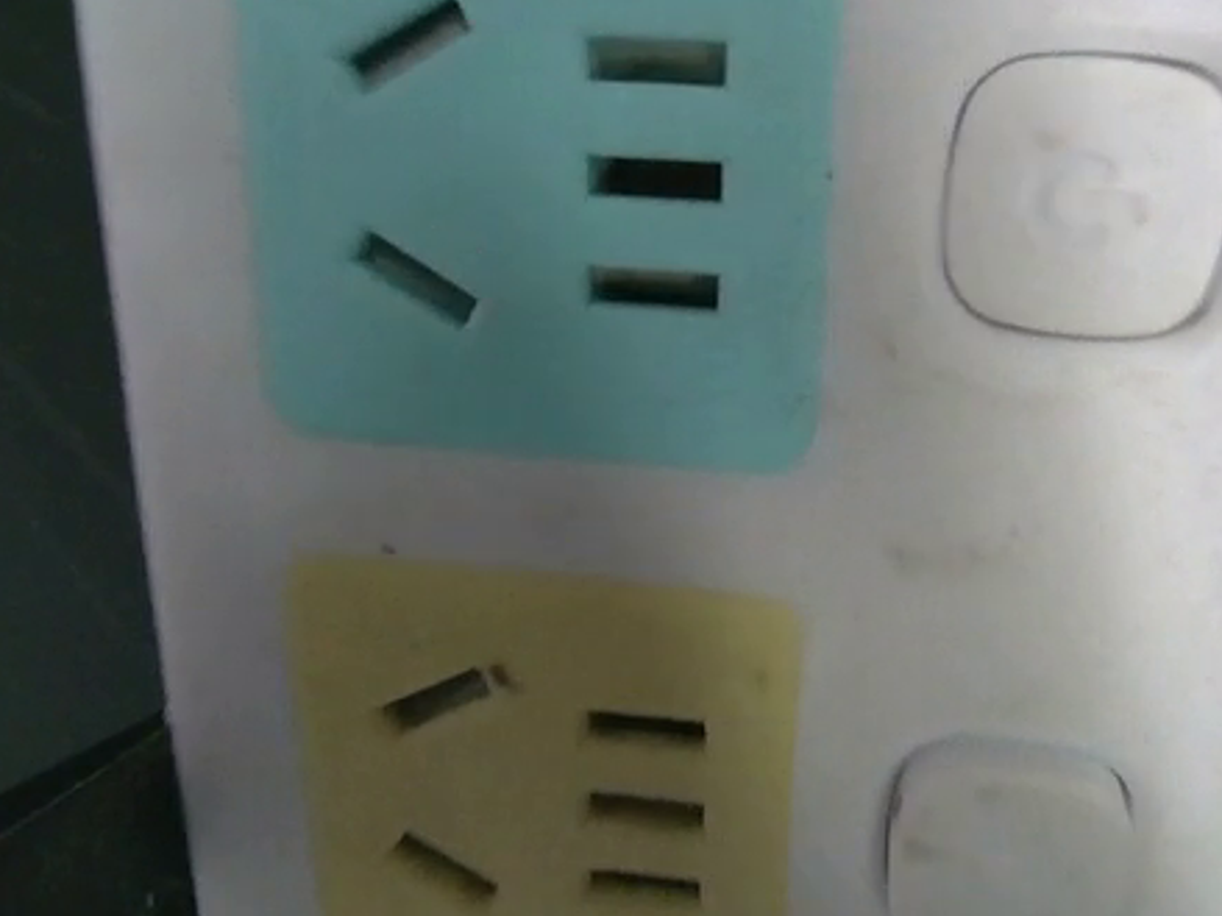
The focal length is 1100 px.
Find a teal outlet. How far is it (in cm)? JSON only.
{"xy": [549, 151], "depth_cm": 6.2}
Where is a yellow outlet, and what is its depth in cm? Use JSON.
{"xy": [549, 792], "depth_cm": 7.5}
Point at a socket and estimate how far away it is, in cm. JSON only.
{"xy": [1106, 527], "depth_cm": 6.5}
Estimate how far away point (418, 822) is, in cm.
7.8
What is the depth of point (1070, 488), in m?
0.064
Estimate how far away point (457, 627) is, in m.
0.072
